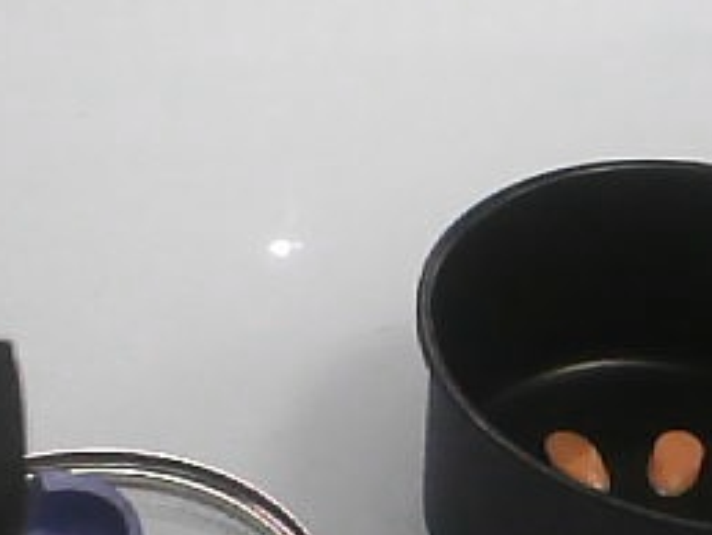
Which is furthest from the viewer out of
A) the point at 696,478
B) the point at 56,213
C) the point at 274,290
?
the point at 56,213

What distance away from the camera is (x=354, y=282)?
0.540 metres

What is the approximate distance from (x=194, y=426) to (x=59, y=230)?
0.439 ft

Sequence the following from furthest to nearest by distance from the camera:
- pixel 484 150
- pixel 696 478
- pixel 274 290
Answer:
1. pixel 484 150
2. pixel 274 290
3. pixel 696 478

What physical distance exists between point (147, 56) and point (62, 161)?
10.3 cm

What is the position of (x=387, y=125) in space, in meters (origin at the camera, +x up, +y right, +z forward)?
(0.067, 0.015, 0.640)

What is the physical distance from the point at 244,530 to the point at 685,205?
6.96 inches

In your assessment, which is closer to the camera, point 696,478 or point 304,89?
point 696,478

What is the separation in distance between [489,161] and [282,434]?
7.71 inches

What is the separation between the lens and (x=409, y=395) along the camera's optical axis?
1.604ft

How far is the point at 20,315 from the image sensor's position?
526 millimetres

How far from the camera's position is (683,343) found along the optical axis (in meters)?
0.490

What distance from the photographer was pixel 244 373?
0.498 meters

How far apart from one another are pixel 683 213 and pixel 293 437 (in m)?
0.152

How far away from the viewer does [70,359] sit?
1.657 feet

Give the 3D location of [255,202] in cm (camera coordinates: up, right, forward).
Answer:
(2.8, -4.3, 58.6)

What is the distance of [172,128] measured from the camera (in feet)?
2.086

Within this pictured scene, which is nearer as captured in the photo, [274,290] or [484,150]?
[274,290]

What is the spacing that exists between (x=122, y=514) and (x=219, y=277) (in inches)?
7.12

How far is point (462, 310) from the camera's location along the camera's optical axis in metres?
0.428

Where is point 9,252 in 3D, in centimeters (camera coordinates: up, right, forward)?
(0.7, -13.7, 55.7)

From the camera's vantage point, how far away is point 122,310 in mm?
528
